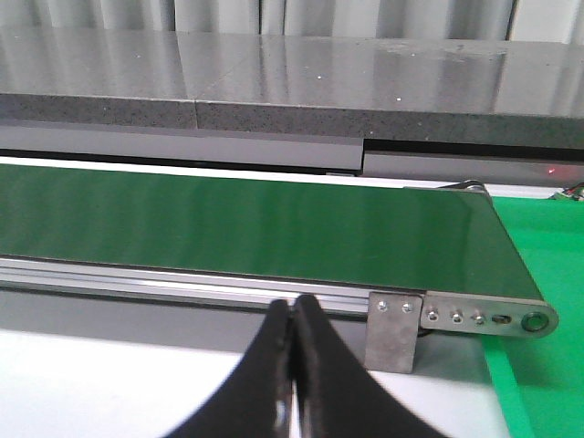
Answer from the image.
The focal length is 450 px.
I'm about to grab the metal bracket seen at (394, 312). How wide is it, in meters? about 0.033 metres
